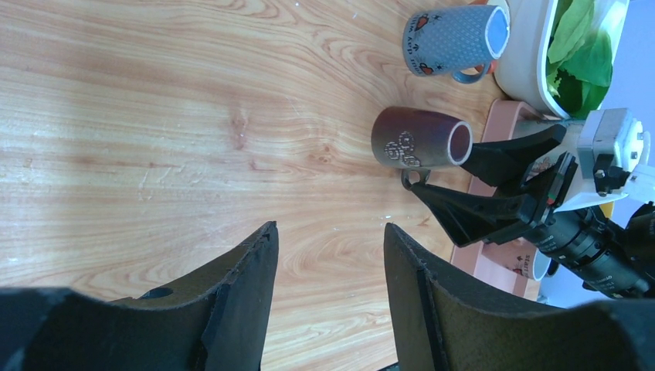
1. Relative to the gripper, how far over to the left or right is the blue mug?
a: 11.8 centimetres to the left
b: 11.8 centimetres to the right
b: 11.8 centimetres to the right
